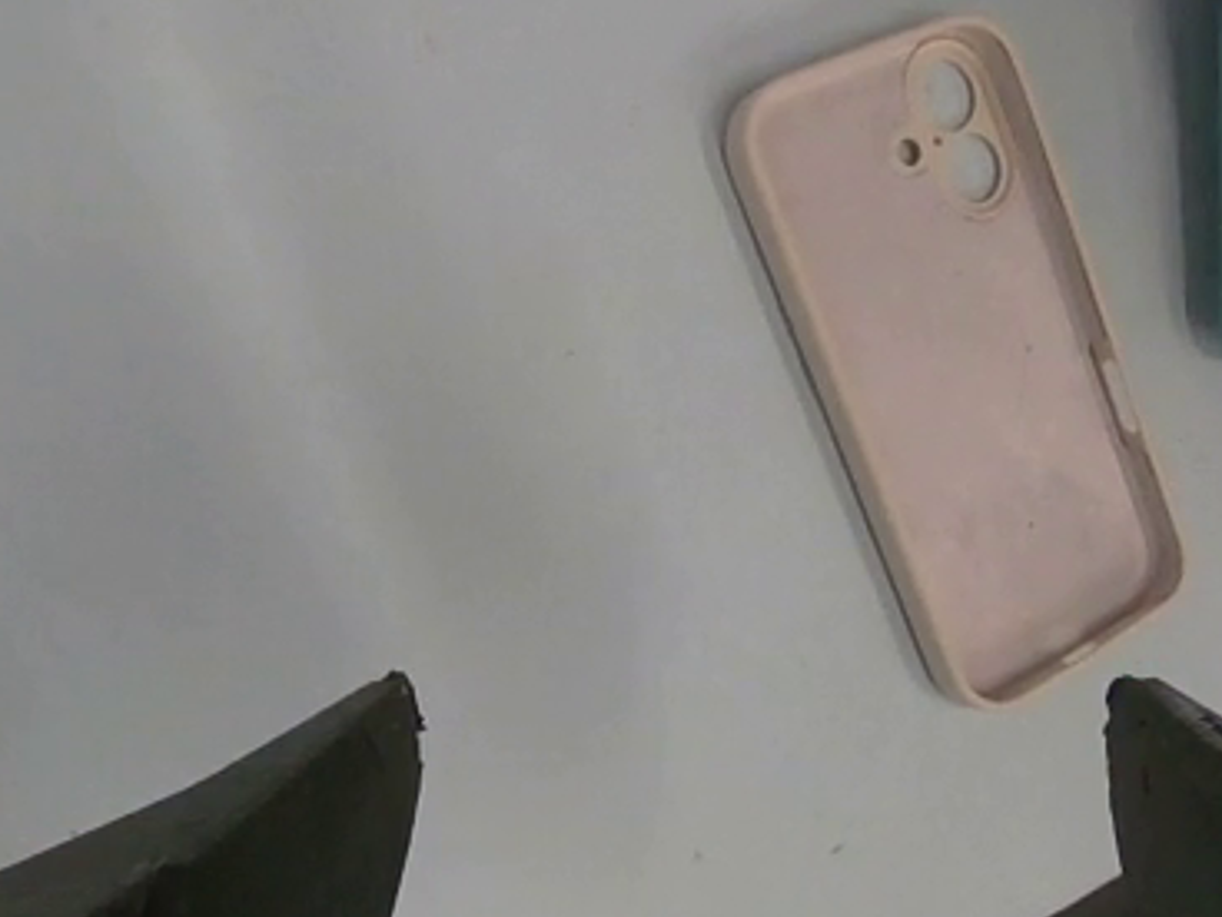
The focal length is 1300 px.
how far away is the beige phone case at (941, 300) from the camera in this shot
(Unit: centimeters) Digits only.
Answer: 30.4
